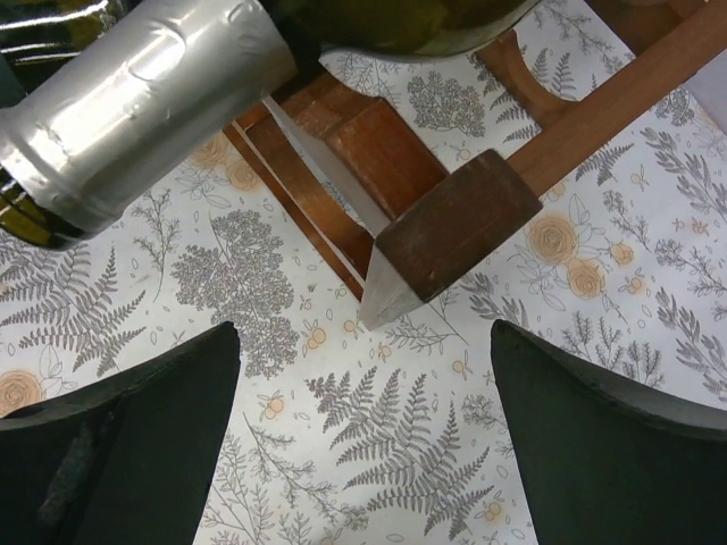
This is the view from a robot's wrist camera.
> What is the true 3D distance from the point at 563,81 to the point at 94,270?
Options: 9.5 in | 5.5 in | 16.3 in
16.3 in
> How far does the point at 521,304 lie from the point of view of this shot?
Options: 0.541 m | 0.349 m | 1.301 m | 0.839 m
0.349 m
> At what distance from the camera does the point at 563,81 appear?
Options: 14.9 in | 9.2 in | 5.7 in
14.9 in
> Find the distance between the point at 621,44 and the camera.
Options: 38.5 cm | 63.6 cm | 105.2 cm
38.5 cm
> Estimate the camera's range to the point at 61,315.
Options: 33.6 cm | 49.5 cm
33.6 cm
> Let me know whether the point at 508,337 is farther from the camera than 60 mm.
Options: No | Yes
Yes
